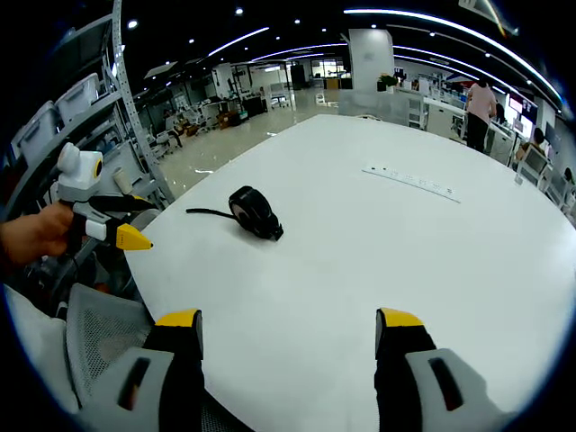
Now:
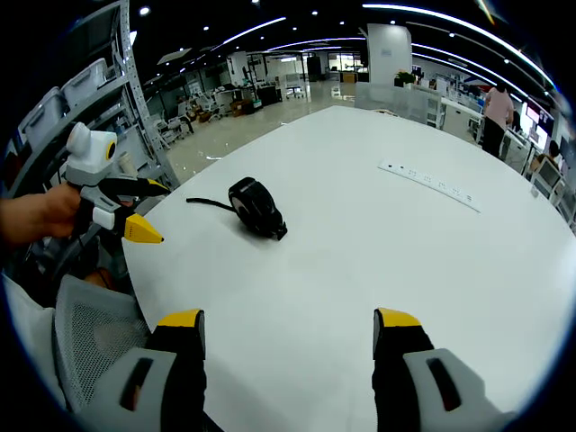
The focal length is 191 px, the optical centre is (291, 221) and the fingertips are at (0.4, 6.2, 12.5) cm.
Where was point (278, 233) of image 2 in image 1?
[275, 234]
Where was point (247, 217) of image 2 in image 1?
[247, 221]
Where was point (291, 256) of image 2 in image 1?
[289, 258]
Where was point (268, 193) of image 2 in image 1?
[265, 199]
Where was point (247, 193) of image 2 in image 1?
[246, 199]
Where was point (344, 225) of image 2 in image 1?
[335, 225]
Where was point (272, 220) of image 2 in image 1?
[269, 222]
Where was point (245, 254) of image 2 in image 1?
[245, 258]
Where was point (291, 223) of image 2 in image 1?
[287, 226]
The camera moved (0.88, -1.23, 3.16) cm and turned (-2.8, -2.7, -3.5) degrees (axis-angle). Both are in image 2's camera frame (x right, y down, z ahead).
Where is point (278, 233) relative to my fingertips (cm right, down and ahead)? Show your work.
Match in image 1: (275, 234)
Lens distortion: small
Corrected for the turn = (275, 234) rotated by (2.8, 2.7, 3.5) degrees = (284, 224)
Parallax in y = 224 - 233 = -9 px, too small to triangulate
Estimated depth ≈ 30.1 cm
Right of the camera ≈ -2.2 cm
Down from the camera ≈ 1.8 cm
From the fingertips = (right, down, depth) - fingertips = (-2.2, 1.8, 30.1) - (0.4, 6.2, 12.5) = (-2.6, -4.4, 17.6) cm
Between the fingers? no
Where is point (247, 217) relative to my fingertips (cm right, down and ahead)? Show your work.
Match in image 1: (247, 221)
Lens distortion: too large to triangulate
Estimated depth ≈ 30.2 cm
Right of the camera ≈ -7.1 cm
Down from the camera ≈ -0.7 cm
From the fingertips = (right, down, depth) - fingertips = (-7.1, -0.7, 30.2) - (0.4, 6.2, 12.5) = (-7.5, -6.9, 17.7) cm
Between the fingers? no
